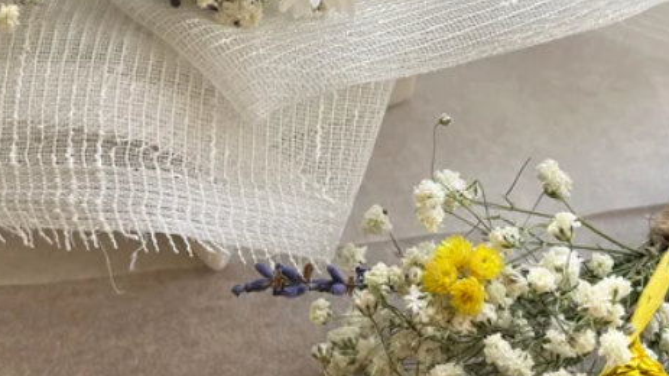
1. Need depth of the purple lavender flower at pixel [298, 281] from the camera. Tell me briefly.
I'd estimate 39.4 centimetres.
